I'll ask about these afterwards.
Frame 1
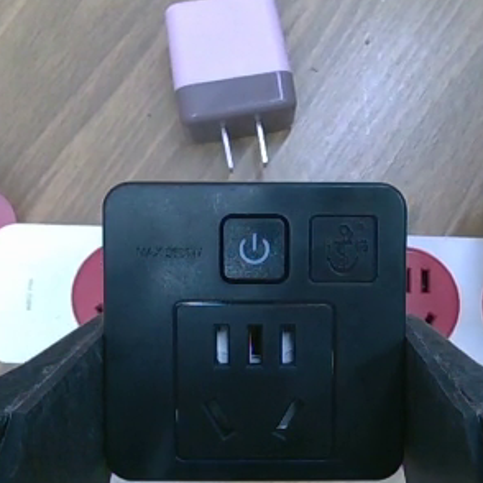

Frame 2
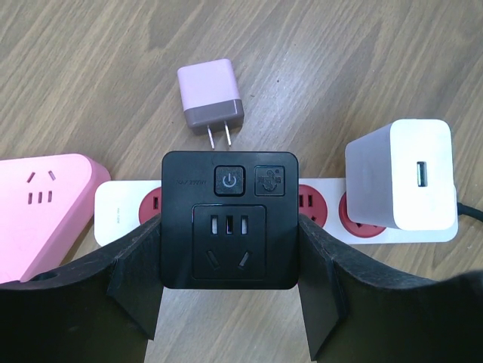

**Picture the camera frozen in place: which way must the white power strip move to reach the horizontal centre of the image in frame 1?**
Right.

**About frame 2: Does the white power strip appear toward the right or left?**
Left.

